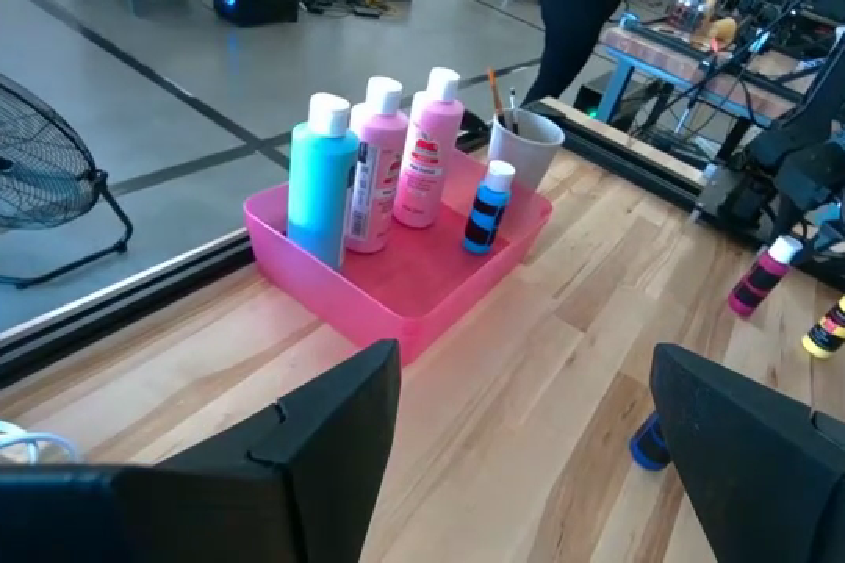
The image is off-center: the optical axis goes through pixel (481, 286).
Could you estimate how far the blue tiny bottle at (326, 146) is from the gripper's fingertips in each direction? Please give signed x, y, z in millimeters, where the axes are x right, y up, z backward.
(-121, 119, -254)
